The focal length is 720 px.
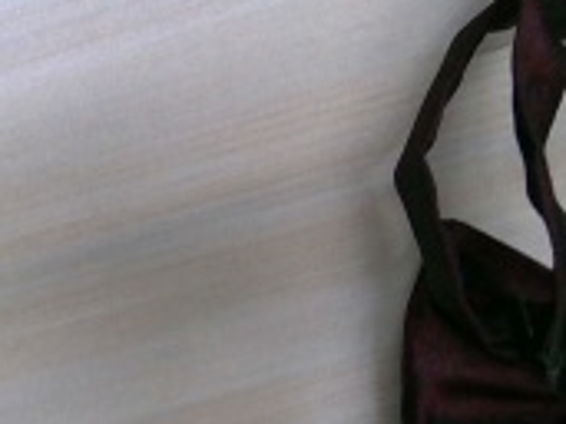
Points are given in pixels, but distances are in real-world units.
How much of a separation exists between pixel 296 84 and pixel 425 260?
0.151 ft

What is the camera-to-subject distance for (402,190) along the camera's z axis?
0.156 m

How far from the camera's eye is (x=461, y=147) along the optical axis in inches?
6.48

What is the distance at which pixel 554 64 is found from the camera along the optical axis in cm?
13.1

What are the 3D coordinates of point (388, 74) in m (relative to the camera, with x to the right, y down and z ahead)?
(0.022, -0.030, 0.163)

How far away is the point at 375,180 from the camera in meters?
0.161

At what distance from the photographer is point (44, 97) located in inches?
5.95

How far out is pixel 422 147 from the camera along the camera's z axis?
15.4cm

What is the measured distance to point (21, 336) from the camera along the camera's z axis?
0.481 ft

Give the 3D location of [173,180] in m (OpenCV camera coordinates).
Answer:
(-0.024, -0.007, 0.154)

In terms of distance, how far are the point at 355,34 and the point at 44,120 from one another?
70 millimetres

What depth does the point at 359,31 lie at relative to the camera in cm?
16.3

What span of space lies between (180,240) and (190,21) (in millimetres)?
48

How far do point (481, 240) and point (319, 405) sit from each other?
0.049 metres
